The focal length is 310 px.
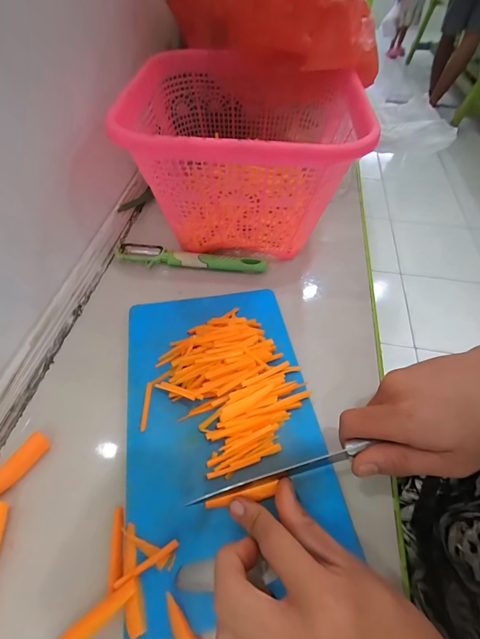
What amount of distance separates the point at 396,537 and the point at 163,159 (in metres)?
0.33

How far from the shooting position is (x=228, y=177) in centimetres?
25.6

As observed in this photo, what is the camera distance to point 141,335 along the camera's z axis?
0.29m

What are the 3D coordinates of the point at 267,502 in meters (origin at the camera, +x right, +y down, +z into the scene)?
(0.019, 0.126, 0.212)

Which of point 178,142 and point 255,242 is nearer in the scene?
point 178,142

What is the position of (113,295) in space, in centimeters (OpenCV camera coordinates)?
(-13.5, -2.6, 32.9)

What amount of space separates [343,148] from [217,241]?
15.6 centimetres

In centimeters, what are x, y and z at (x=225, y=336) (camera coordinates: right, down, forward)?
(-1.3, 1.5, 26.5)

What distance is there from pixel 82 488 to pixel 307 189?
29.9cm

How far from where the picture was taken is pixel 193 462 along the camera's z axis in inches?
8.91

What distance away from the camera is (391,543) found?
212 mm

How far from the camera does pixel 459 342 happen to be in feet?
5.05

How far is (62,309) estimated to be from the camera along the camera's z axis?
0.29 meters

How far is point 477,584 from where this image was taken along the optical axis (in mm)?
221

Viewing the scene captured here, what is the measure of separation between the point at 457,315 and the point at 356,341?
1.52 metres

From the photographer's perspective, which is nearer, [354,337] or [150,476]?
[150,476]

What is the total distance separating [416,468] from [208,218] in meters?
0.27

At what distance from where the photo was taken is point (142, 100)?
0.31 m

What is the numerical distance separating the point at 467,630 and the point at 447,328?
5.137 feet

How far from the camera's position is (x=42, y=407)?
0.845ft

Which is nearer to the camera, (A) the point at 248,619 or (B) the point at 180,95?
(A) the point at 248,619

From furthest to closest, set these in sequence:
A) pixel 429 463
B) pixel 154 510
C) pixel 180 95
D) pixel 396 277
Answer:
pixel 396 277
pixel 180 95
pixel 154 510
pixel 429 463

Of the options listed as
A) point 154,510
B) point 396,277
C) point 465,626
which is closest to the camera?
point 154,510
